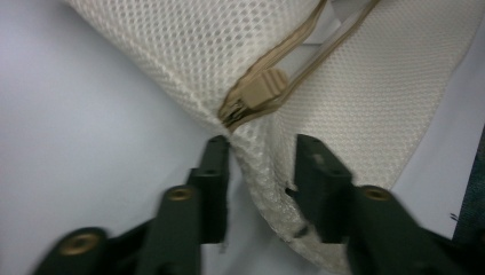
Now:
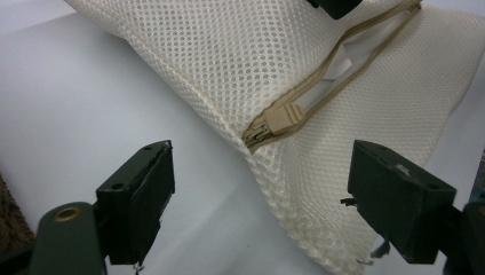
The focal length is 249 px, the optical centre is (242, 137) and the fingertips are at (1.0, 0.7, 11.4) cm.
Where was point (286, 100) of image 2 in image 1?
[266, 63]
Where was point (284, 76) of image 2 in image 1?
[261, 33]
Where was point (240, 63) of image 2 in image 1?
[208, 24]
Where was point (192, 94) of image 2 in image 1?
[156, 69]
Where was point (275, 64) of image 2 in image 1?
[249, 20]
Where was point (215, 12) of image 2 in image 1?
out of view
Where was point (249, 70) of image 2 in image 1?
[219, 31]
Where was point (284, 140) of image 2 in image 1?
[267, 116]
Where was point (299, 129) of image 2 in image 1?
[283, 103]
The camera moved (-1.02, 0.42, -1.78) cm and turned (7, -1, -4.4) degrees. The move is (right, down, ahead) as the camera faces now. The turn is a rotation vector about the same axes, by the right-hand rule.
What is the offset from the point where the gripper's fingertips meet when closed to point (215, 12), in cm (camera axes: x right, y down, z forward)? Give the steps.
Match in image 1: out of view, so can't triangulate
Depth ≈ 15.1 cm
Right of the camera = (x - centre x) × depth / focal length = (215 - 242) × 15.1 / 249 = -1.6 cm
Down from the camera = (y - centre y) × depth / focal length = (12 - 137) × 15.1 / 249 = -7.6 cm
From the fingertips = (right, down, depth) - fingertips = (-1.6, -7.6, 15.1) - (1.0, 0.7, 11.4) = (-2.6, -8.3, 3.7) cm
Is that point where the fingertips would close? no
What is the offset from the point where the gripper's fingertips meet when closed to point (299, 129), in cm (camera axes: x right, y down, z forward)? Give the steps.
Match in image 1: (283, 103)
Lens distortion: small
With the camera's turn undone = (283, 103) rotated by (-7, 1, 4.4) degrees = (288, 137)
Disparity in x = 288 - 299 = -11 px
Pixels from centre = 288 - 242 = 46 px
Depth = (focal length × move right - pixels from centre × move ahead) / disparity = (249 × (-1.02) - 46 × (-1.78)) / (-11) = (-253.98 - (-81.88)) / (-11) = -172.1 / (-11) = 15.6 cm
Right of the camera = (x - centre x) × depth / focal length = (299 - 242) × 15.6 / 249 = 3.6 cm
Down from the camera = (y - centre y) × depth / focal length = (129 - 137) × 15.6 / 249 = -0.5 cm
From the fingertips = (right, down, depth) - fingertips = (3.6, -0.5, 15.6) - (1.0, 0.7, 11.4) = (2.6, -1.2, 4.2) cm
Is that point where the fingertips would close? no
